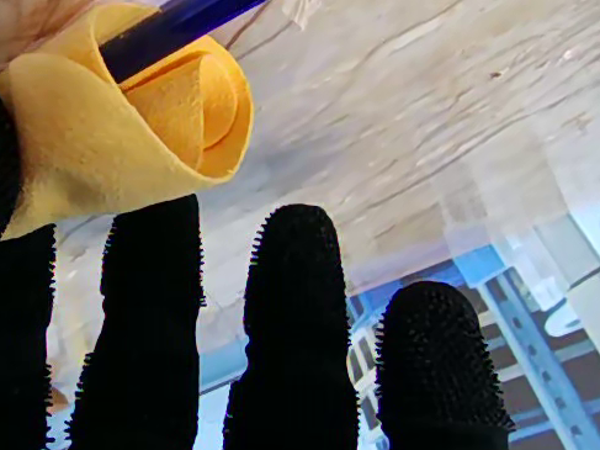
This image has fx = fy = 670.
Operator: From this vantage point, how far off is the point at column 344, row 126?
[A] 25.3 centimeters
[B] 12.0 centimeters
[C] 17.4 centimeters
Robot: C
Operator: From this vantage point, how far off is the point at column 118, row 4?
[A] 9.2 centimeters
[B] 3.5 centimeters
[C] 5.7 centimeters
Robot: A
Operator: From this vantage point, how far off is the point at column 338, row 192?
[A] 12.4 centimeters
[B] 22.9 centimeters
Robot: B
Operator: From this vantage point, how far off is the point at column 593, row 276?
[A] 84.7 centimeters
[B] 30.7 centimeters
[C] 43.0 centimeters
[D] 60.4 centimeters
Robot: C
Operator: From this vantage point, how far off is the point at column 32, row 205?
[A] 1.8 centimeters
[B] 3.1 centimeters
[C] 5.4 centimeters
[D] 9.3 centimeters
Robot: D
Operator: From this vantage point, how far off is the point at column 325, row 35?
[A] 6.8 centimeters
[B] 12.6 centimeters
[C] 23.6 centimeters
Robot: B
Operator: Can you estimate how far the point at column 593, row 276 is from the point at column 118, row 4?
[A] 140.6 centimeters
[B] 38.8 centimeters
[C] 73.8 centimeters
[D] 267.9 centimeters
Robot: B
